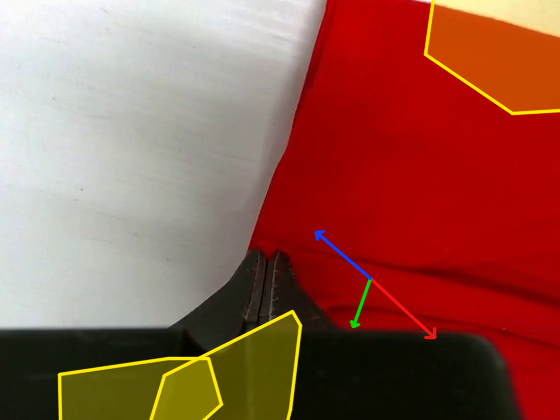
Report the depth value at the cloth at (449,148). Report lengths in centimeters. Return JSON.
{"result_cm": 15}

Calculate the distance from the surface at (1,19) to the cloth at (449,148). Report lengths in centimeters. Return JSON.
{"result_cm": 16}

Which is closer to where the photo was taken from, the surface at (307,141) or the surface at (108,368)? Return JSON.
{"result": "surface at (108,368)"}

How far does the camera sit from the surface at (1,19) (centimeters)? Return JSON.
{"result_cm": 14}

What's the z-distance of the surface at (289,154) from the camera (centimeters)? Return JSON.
{"result_cm": 16}

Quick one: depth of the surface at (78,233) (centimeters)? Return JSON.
{"result_cm": 18}

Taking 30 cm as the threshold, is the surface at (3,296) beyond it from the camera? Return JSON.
{"result": false}

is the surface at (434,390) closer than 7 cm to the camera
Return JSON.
{"result": true}

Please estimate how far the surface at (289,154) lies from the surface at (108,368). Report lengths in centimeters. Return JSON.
{"result_cm": 13}

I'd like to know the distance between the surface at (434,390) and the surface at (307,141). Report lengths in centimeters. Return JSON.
{"result_cm": 13}

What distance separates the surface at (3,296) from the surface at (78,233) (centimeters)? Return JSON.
{"result_cm": 6}

